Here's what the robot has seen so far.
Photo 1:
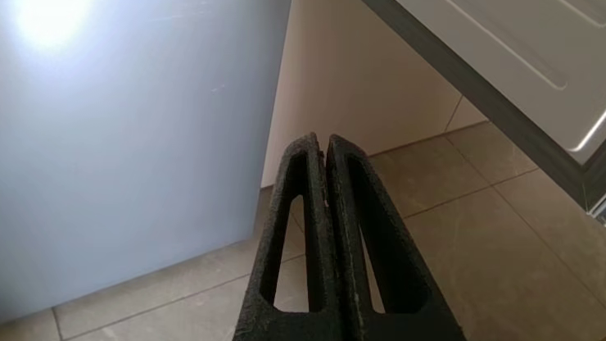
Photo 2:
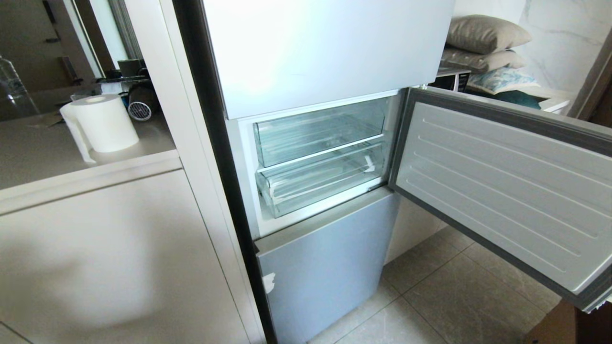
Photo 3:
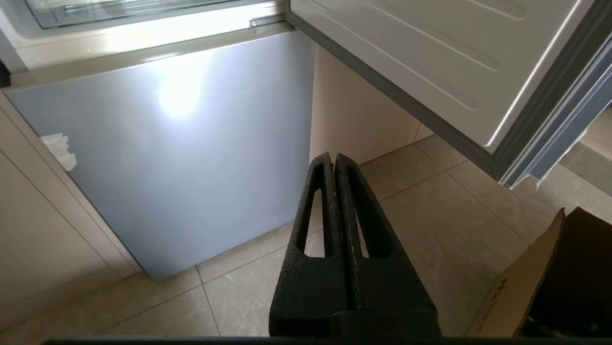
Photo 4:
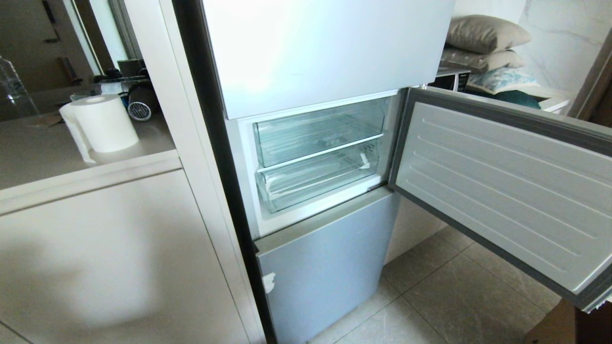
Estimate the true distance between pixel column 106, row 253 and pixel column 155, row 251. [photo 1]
10.8 cm
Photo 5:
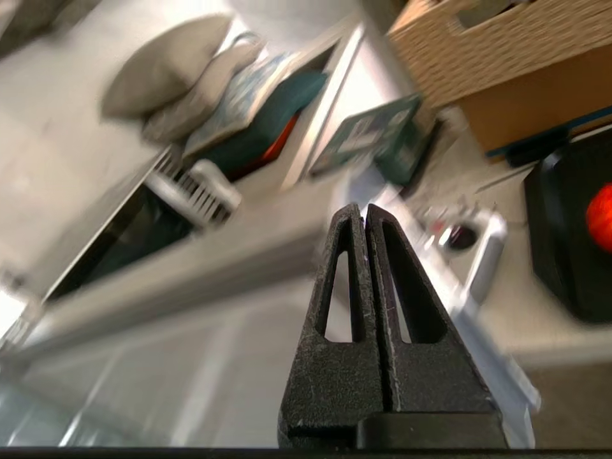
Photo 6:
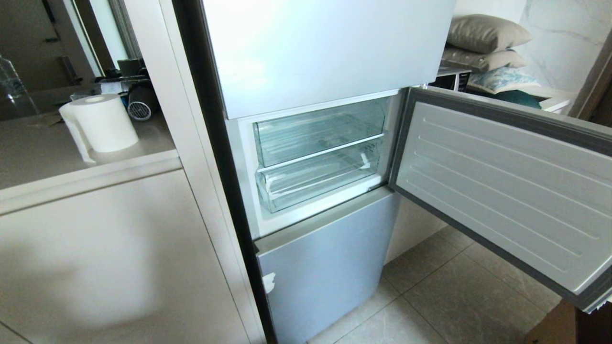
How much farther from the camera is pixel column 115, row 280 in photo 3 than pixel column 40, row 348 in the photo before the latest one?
52.9 cm
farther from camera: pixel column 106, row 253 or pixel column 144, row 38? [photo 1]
pixel column 106, row 253
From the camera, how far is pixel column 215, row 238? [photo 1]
122.4 cm
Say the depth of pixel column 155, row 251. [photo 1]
113.2 cm
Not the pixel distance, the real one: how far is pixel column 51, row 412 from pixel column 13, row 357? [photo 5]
12.6 cm
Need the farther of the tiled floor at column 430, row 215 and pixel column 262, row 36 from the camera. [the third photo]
the tiled floor at column 430, row 215
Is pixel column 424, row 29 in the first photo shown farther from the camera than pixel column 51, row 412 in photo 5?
no
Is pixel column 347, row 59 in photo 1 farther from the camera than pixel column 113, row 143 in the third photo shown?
yes
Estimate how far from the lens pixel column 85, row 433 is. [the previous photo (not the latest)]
69.8 cm
